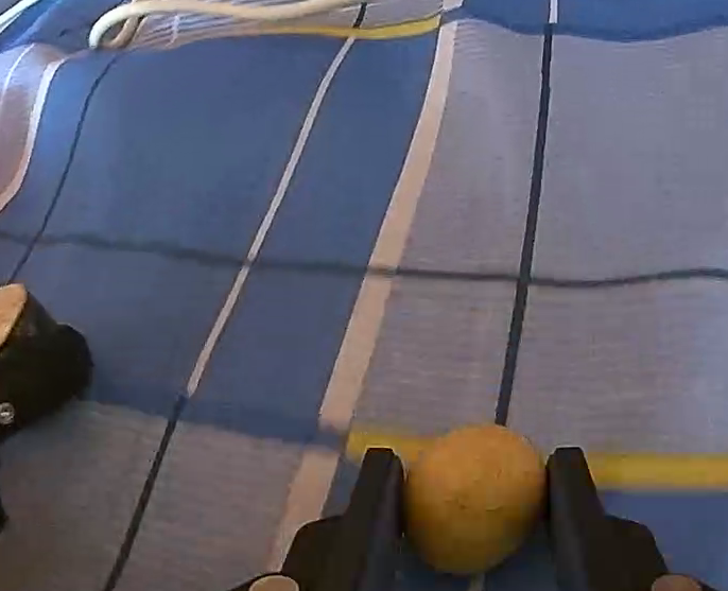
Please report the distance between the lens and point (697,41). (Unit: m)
Approximately 0.184 meters.
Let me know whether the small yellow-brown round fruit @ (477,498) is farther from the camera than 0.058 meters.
Yes
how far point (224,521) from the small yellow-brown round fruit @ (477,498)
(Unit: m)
I'd say 0.062 meters.
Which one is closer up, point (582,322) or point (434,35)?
Should be point (582,322).
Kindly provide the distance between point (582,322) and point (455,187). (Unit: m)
approx 0.056 meters
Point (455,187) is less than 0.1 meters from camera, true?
No
